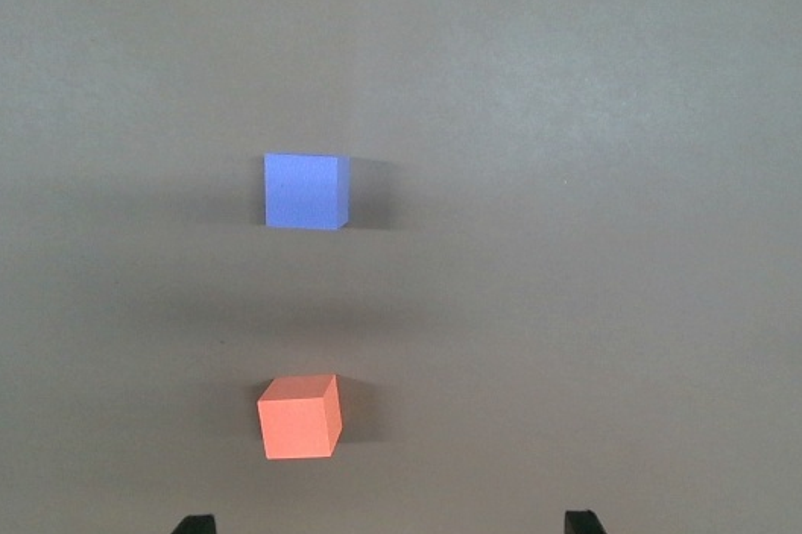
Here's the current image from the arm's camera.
**Question:** Suppose the image is mirrored top-to-bottom; is the orange block at (298, 416) then positioned lower in it than the purple block at (306, 193)?
**Answer:** no

**Question:** Measuring in pixels up from the bottom edge of the photo, is the orange block at (298, 416) at a greater height than the purple block at (306, 193)?
**Answer:** no

